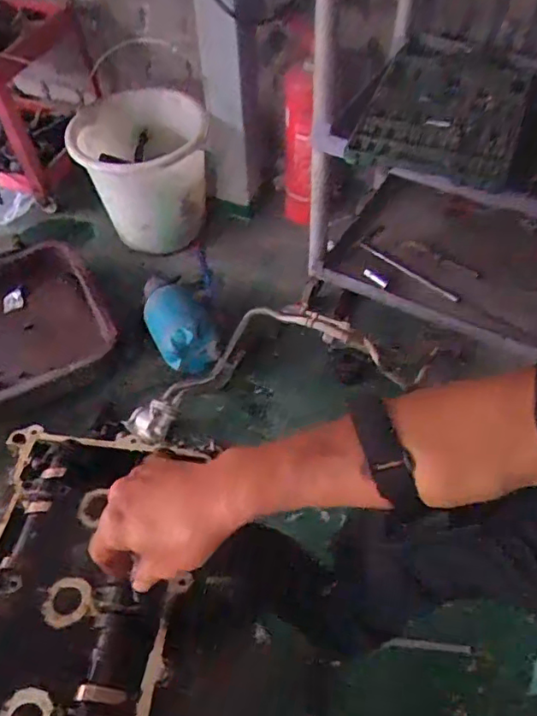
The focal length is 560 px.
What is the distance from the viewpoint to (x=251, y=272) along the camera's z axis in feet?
4.041

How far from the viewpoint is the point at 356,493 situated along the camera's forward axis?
0.369 m

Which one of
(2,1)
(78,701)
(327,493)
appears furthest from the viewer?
(2,1)

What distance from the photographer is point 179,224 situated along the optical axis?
1.220 m

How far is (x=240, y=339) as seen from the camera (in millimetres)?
1212

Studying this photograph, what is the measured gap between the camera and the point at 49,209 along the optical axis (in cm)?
147.5

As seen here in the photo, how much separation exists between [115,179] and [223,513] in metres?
1.139

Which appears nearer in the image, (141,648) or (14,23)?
(141,648)

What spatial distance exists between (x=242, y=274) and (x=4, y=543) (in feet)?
2.792

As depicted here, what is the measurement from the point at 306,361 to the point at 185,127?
576 mm

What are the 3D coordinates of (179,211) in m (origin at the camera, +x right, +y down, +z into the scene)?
(-0.189, -0.314, 1.202)

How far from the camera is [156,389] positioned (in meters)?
1.232

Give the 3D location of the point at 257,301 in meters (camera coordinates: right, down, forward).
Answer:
(-0.024, -0.126, 1.242)

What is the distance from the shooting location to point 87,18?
1.328 meters

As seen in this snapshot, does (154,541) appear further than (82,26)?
No

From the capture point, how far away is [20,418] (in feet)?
3.798

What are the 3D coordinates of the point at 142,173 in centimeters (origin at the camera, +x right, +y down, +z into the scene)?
(-28.7, -42.0, 128.0)

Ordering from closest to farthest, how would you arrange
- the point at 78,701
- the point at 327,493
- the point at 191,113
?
the point at 327,493 → the point at 78,701 → the point at 191,113

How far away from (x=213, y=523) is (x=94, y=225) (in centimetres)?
131.9

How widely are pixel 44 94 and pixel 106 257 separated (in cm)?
46.9

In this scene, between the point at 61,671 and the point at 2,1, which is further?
the point at 2,1

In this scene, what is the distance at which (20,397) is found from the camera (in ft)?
3.740

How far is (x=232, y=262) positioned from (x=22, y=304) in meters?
0.547
